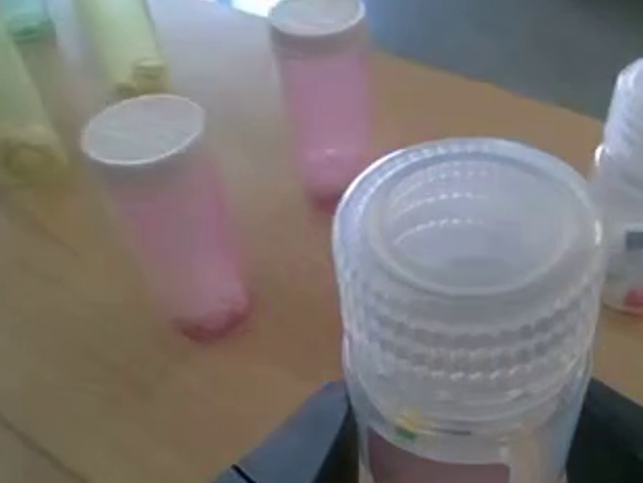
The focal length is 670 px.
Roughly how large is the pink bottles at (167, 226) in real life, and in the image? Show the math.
Physical size ≈ 6.4 cm
Opposite edges: (135, 97), (194, 336)
Apparent size = √((194 − 135)² + (336 − 97)²) = 246 px
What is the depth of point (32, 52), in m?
0.30
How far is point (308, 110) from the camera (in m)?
0.20
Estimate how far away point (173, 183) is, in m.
0.14
